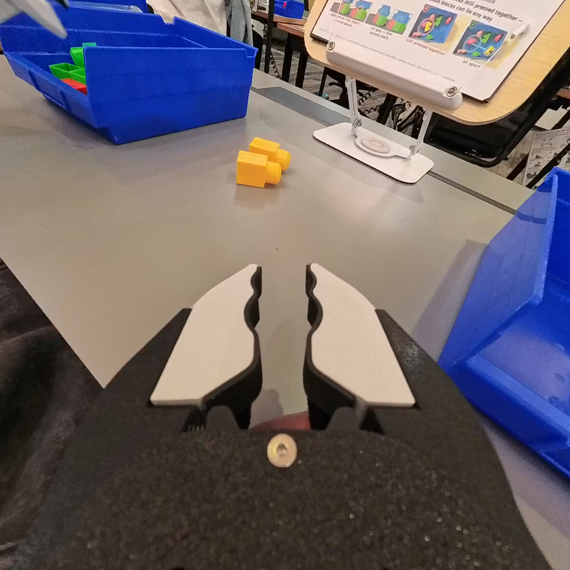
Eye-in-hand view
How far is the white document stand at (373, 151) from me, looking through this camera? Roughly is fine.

I'd say 47 centimeters.

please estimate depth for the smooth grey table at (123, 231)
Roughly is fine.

About 24 centimeters.

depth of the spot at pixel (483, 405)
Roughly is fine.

16 centimeters, roughly.

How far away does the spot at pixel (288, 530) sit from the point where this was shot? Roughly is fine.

About 4 centimeters.

